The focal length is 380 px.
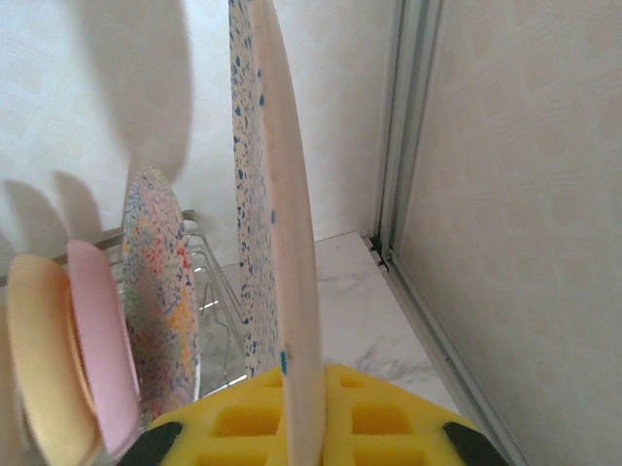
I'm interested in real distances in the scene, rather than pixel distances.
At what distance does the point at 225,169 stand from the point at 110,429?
10.91 inches

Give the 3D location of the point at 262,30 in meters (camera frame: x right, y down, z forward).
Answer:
(-0.009, -0.039, 0.072)

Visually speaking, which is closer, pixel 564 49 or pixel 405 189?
pixel 564 49

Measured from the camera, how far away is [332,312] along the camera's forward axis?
489 millimetres

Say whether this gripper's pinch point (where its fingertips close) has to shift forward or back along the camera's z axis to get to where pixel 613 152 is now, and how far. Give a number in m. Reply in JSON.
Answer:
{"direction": "forward", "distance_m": 0.141}

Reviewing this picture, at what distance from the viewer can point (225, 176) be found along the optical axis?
1.466 ft

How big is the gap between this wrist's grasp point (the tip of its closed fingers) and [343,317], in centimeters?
39.8

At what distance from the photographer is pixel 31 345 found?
260 mm

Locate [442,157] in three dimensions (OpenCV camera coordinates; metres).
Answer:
(0.144, -0.086, 0.417)

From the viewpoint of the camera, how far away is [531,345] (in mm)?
355

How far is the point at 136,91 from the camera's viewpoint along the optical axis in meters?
0.350

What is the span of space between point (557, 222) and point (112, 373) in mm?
351

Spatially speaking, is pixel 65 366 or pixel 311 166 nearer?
pixel 65 366

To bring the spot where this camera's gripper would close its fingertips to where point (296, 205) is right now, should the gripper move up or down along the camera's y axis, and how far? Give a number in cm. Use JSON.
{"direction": "up", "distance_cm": 4.2}

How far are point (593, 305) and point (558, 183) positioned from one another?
3.65 inches

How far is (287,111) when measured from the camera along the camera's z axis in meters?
0.072

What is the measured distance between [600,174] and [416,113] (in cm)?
21.4

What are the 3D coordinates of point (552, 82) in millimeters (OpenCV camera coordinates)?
(167, -107, 262)

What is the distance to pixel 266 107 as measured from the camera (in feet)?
0.224

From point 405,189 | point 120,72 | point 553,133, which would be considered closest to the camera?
point 553,133

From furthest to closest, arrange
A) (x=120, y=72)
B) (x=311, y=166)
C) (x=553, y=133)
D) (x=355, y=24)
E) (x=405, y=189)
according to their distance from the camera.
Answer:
1. (x=405, y=189)
2. (x=311, y=166)
3. (x=355, y=24)
4. (x=120, y=72)
5. (x=553, y=133)

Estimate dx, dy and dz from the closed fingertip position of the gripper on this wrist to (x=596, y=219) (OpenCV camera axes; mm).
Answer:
(193, -47, 164)

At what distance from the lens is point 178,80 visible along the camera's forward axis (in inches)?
13.96

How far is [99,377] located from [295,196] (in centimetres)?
26.8

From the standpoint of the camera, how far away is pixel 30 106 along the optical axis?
1.082ft

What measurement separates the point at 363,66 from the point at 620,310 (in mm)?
313
